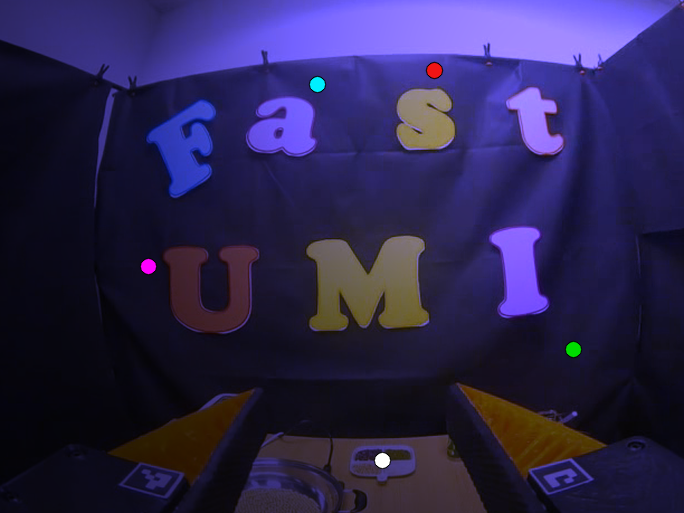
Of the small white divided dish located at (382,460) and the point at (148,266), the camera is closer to the small white divided dish located at (382,460).
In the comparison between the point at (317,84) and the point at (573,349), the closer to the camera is the point at (573,349).
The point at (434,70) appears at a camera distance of 102 centimetres.
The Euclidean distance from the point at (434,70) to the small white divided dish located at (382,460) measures 131 centimetres.
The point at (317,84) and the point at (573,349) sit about 125 centimetres from each other.
